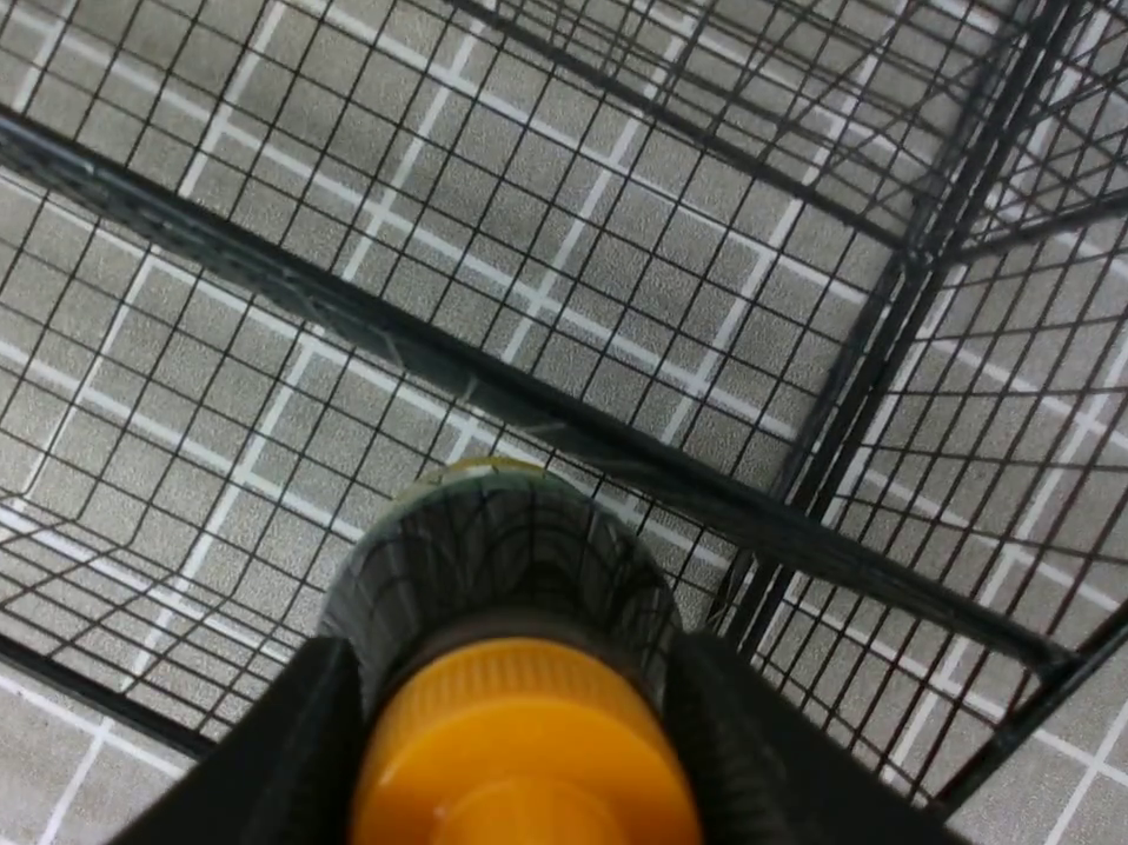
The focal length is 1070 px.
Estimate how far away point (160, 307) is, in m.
0.286
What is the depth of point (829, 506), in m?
0.291
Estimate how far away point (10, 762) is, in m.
0.291
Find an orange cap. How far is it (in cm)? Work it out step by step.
Pixel: (523, 754)
Edge pixels: (370, 741), (667, 741)
Span in pixels = 667 - 370 = 297 px
Actual span ≈ 2.6 cm
Depth = focal length × actual span / span in pixels = 1070 × 2.6 / 297 = 9.4 cm
